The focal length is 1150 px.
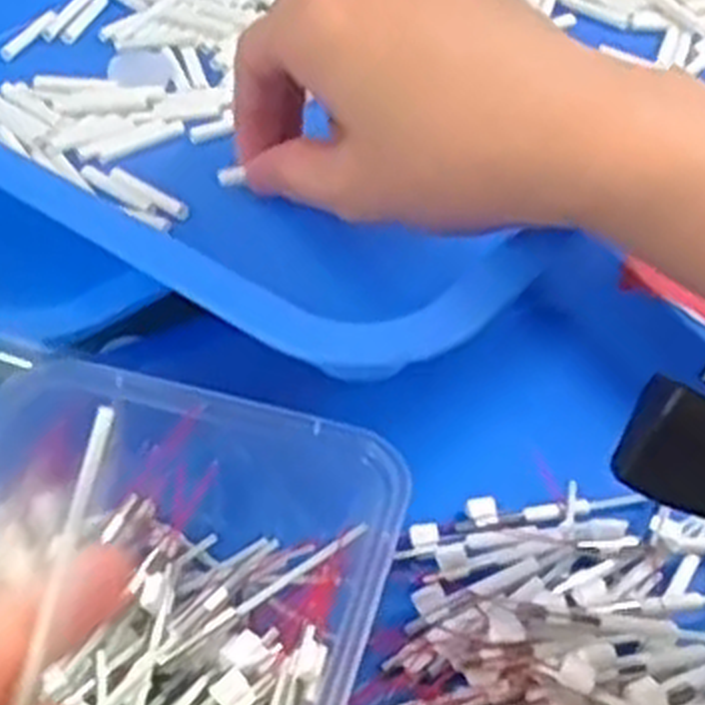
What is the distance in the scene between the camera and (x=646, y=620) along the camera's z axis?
323 millimetres

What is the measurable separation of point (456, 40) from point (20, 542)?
167mm

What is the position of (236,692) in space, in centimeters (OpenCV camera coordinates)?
(-2.9, 8.4, 28.6)

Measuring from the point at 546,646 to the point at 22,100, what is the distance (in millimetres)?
240

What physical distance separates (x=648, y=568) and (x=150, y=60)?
0.24m

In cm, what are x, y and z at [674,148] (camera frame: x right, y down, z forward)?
(7.1, -4.5, 25.4)

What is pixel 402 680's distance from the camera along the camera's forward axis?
32.3 cm

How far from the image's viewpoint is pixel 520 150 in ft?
0.88

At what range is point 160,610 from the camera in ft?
0.97

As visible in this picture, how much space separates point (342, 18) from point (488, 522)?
162 mm

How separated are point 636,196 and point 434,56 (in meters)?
0.06

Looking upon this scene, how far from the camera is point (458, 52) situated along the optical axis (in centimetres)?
27.6

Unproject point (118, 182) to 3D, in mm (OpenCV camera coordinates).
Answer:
(-72, -53, 355)

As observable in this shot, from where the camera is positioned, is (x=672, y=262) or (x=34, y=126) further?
(x=34, y=126)

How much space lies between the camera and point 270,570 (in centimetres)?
32.9

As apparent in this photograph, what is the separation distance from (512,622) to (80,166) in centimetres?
19.1

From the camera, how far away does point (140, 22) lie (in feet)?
1.38

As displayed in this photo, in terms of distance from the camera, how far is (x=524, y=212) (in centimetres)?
27.8

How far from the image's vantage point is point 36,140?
0.36 m
